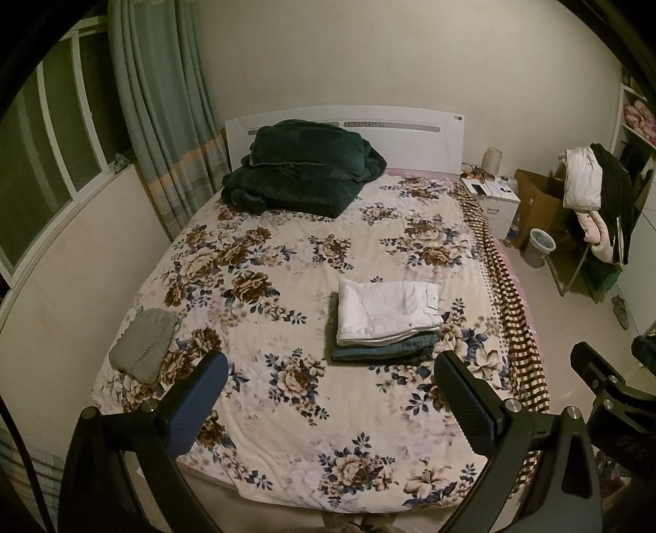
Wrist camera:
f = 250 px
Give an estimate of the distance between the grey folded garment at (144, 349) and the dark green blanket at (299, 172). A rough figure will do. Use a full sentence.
The Euclidean distance from the grey folded garment at (144, 349) to the dark green blanket at (299, 172) measures 109 cm.
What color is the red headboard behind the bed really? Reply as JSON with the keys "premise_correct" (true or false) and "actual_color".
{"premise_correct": false, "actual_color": "white"}
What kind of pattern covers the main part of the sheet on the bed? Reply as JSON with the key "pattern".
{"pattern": "floral"}
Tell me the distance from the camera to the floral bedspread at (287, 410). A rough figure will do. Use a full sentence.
Measured from the camera, the floral bedspread at (287, 410) is 61 cm away.
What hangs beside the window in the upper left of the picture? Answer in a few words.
A long curtain
